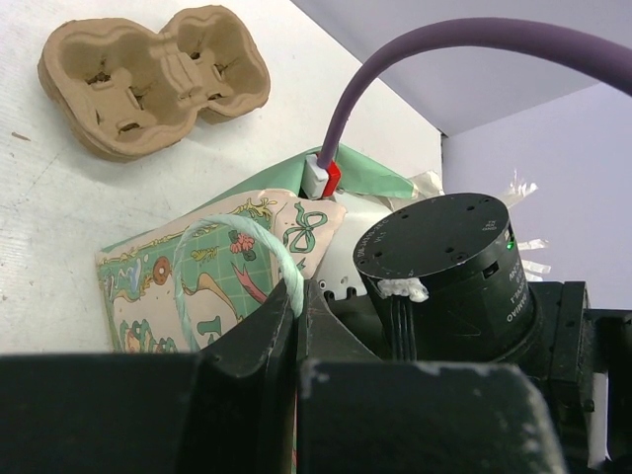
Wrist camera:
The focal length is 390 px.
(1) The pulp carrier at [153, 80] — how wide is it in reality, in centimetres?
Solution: 10.1 centimetres.
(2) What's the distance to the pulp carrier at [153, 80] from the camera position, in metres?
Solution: 0.343 metres.
